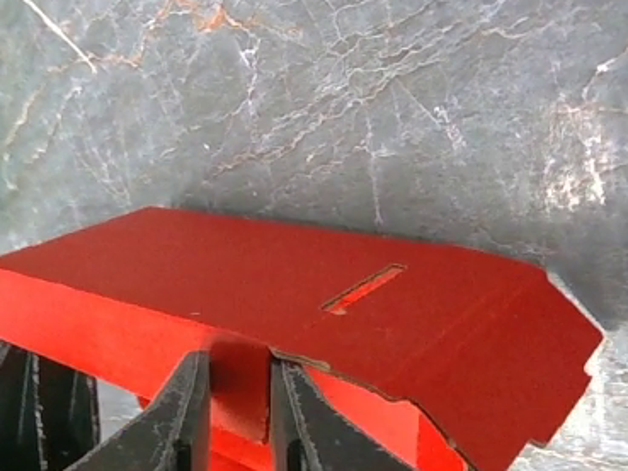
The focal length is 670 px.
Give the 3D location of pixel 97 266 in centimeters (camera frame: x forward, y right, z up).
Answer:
(19.0, -6.3, -0.9)

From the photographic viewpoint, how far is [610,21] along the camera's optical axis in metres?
0.163

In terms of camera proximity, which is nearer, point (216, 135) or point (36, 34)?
point (216, 135)

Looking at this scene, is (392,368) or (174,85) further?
(174,85)

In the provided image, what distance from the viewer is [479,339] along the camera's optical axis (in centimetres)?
14.0

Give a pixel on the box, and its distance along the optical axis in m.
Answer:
(269, 278), 0.173 m

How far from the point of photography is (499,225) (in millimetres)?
187

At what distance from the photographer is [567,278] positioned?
17.8cm

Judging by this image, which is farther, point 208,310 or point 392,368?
point 208,310

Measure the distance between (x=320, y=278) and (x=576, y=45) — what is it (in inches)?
3.25

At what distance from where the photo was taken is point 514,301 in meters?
0.156

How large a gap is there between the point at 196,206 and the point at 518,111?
0.131 meters

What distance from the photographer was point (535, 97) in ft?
0.578

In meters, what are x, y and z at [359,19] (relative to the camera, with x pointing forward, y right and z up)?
(0.203, 0.013, 0.063)

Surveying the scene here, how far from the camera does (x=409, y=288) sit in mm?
163

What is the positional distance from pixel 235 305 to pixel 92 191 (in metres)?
0.178

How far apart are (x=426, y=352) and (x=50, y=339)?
0.111 m

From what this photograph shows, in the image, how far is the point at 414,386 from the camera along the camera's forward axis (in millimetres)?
122
